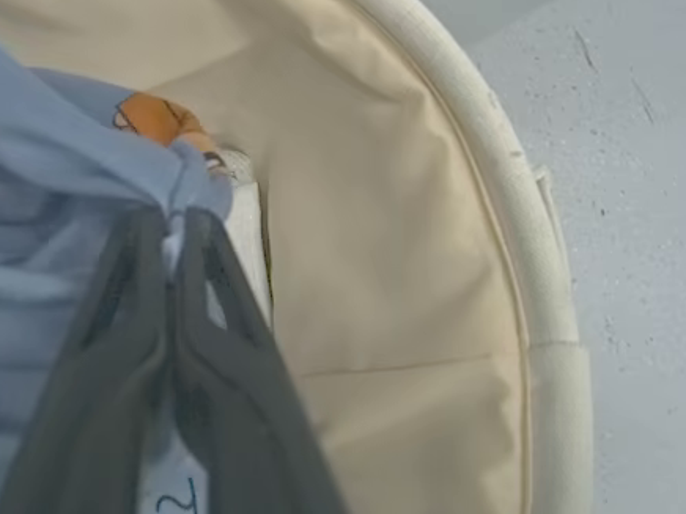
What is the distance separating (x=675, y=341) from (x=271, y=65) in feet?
1.682

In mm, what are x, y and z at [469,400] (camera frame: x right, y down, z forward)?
(33, 38, 225)

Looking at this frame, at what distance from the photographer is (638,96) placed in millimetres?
672

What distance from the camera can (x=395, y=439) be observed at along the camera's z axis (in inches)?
9.28

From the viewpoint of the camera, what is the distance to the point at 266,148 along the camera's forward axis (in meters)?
0.254

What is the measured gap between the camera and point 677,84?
0.704 metres

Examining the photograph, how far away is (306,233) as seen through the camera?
255 millimetres

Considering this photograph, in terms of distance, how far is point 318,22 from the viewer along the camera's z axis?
0.646 ft

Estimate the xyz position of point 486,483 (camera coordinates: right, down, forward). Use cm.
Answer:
(3.5, 5.7, 21.8)

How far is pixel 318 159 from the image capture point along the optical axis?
0.240 meters

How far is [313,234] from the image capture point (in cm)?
25.4

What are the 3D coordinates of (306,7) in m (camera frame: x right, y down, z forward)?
(-0.009, -0.064, 0.194)

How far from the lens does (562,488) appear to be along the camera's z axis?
0.207 meters
